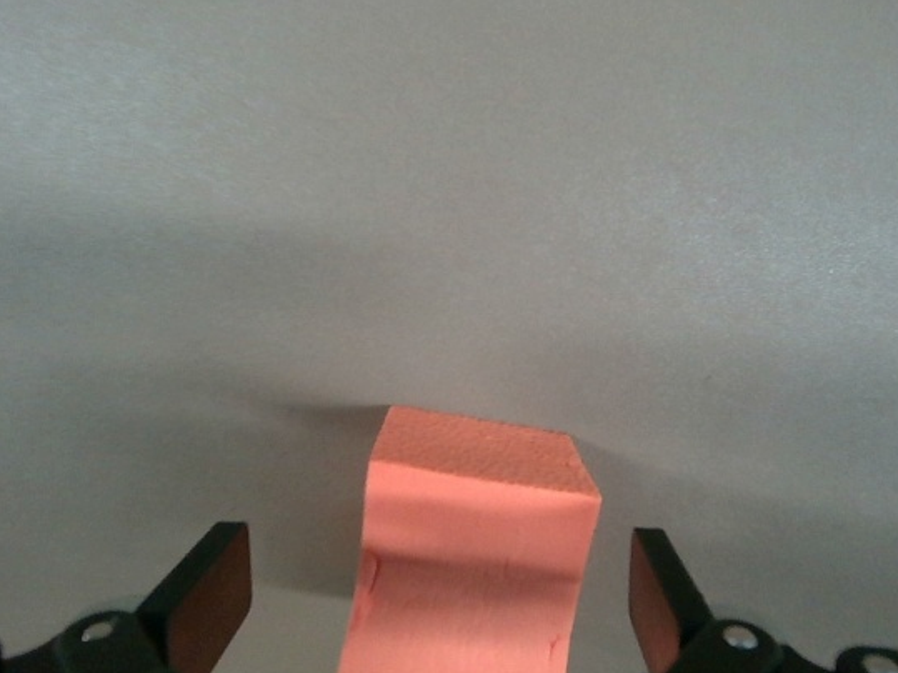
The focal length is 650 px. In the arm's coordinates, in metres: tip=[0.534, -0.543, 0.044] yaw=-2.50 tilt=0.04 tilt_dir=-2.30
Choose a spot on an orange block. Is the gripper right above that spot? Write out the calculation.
Orange block: pixel (468, 580)
Spot straight below the gripper: (441, 564)
Offset right in the image ≈ 0.006 m
Offset up in the image ≈ 0.005 m, after correcting for the viewing angle (in raw pixels, the point is below the landing spot)
Image right, in the arm's axes = (cos(yaw), sin(yaw)) = (cos(-2.50), sin(-2.50)) = (-0.801, -0.598)
Image up, in the arm's axes = (-sin(yaw), cos(yaw)) = (0.598, -0.801)
Move = offset right × image right + offset up × image up = 0.006 × (-0.801, -0.598) + 0.005 × (0.598, -0.801) = (-0.002, -0.008) m
Target = tip + move = (0.534, -0.543) + (-0.002, -0.008) = (0.532, -0.551) m
Length of the move = √((-0.002)² + (-0.008)²) = 0.008 m
Lined up (within 0.02 m)? 0.008 < 0.02, so yes
